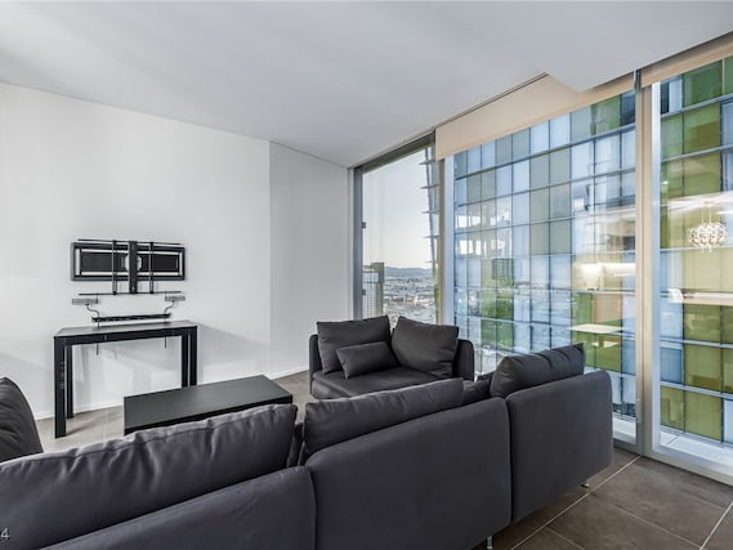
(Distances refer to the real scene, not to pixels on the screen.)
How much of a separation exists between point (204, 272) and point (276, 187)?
1.27 metres

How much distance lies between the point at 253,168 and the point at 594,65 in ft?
10.3

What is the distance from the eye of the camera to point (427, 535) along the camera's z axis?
132 cm

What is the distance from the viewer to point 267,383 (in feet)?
8.87

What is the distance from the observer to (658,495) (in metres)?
2.07

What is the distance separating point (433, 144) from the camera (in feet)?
12.9

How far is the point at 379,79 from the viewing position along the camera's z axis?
279 centimetres

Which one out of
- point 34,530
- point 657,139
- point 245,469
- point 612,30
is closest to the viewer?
point 34,530

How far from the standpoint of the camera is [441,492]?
1361 millimetres

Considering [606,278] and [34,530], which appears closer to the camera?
[34,530]

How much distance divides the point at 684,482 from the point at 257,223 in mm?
3974

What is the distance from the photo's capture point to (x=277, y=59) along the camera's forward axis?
2521mm

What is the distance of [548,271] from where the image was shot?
3166 mm

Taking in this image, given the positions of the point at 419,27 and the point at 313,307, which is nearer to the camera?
the point at 419,27

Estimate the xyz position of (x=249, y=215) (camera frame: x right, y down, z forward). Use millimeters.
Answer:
(-1297, -652, 4011)

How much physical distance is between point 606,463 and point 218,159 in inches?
158

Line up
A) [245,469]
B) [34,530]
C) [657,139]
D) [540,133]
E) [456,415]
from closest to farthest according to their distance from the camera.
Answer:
1. [34,530]
2. [245,469]
3. [456,415]
4. [657,139]
5. [540,133]

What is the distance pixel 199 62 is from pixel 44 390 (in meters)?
2.93

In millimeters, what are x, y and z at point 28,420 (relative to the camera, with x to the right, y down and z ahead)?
(-1195, 515, 1251)

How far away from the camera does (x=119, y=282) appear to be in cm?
329

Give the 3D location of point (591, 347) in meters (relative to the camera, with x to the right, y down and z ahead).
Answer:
(1.71, 0.55, 2.91)

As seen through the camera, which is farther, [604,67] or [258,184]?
[258,184]

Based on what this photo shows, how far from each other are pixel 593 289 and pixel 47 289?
4.38m
